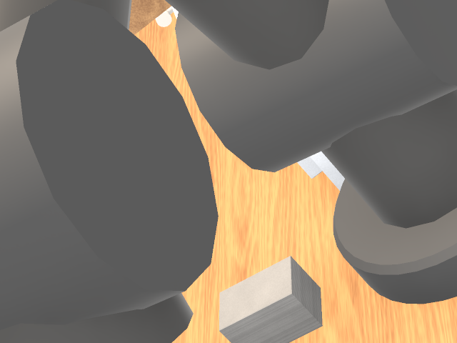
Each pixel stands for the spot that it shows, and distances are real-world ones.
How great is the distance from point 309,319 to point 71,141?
453 mm

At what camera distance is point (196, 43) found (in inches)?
34.79

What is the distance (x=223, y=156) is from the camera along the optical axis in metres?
1.180

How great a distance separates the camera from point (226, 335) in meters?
0.993

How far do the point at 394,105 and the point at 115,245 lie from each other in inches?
13.64

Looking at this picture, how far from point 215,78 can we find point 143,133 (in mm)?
286

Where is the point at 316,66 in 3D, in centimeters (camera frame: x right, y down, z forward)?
(4.4, -5.3, 85.3)

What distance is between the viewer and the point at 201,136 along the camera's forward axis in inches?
47.84

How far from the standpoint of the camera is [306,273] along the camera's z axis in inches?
39.56

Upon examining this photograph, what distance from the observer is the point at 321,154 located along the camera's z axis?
40.70 inches

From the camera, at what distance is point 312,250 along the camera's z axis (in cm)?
104.3

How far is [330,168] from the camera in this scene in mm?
1040

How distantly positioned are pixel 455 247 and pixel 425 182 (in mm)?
39

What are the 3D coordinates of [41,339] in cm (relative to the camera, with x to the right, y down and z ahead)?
(-6.3, 5.7, 57.1)

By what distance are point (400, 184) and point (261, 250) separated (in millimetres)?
182

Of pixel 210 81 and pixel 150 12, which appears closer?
pixel 210 81

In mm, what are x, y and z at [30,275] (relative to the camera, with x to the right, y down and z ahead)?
(-64, 34, 550)

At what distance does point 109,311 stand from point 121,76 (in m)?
0.084

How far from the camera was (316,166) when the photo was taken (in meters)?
1.062

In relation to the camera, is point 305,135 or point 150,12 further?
point 150,12
